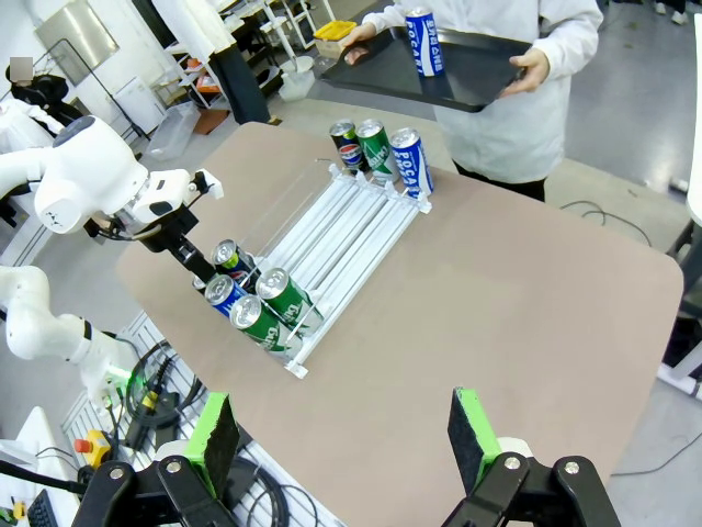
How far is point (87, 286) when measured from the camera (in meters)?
2.664

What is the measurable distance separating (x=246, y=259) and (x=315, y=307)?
6.35 inches

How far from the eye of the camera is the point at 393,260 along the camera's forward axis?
676 millimetres

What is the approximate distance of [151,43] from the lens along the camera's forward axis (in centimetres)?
349.8

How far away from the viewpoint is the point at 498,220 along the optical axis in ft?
2.114

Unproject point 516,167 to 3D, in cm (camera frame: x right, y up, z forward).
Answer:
(39.2, 24.8, 87.4)

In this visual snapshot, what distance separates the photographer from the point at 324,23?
357.0cm

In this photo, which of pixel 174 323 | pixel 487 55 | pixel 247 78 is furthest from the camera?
pixel 247 78

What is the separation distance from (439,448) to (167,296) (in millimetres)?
658

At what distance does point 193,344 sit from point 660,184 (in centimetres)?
205.4

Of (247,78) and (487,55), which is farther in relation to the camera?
(247,78)

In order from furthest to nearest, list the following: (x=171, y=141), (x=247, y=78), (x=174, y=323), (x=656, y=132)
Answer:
(x=171, y=141) → (x=247, y=78) → (x=656, y=132) → (x=174, y=323)

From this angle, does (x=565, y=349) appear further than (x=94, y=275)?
No

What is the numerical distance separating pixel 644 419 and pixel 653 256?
38.75 inches

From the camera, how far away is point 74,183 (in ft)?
1.378

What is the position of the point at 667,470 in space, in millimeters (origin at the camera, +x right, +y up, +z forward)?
(1112, -699, 948)

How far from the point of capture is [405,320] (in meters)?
0.609

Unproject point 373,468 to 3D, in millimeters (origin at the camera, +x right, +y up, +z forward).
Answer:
(30, -268, 500)

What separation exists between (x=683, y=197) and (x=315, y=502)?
200.5cm

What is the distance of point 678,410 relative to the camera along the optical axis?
3.407 feet

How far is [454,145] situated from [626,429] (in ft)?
2.533

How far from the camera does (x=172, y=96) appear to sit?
3.583 meters
